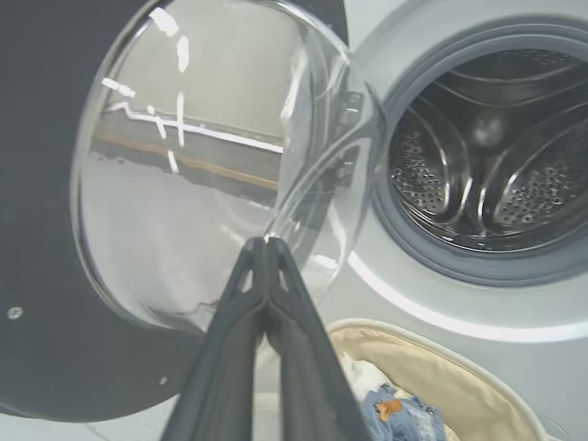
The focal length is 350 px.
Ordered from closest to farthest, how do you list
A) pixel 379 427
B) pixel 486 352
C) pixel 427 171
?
pixel 379 427
pixel 486 352
pixel 427 171

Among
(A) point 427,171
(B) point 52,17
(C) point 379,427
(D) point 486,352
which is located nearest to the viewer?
(B) point 52,17

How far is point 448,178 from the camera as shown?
0.81 metres

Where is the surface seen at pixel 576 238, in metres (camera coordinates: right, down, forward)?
(0.352, 0.022, 0.445)

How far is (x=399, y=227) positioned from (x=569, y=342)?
0.26 meters

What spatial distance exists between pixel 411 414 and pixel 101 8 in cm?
50.1

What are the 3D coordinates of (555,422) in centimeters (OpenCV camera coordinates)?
(37.6, 29.0, 51.2)

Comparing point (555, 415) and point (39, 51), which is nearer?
point (39, 51)

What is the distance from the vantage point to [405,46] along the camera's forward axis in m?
0.43

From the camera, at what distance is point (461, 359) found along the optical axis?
52.1 cm

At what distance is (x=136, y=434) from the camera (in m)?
0.54

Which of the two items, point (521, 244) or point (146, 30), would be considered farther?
point (521, 244)

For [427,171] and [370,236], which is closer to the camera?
[370,236]

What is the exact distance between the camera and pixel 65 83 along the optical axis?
0.15m

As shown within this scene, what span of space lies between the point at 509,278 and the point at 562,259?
0.07m

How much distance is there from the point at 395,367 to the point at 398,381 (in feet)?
0.11

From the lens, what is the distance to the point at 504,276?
486 mm

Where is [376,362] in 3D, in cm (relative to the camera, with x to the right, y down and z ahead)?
(13.2, 23.1, 58.0)

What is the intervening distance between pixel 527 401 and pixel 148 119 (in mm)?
625

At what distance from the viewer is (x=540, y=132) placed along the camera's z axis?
0.68 meters

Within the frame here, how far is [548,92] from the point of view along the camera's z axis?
0.65 meters

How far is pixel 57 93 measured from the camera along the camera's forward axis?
149 mm

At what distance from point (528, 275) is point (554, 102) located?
1.258 feet
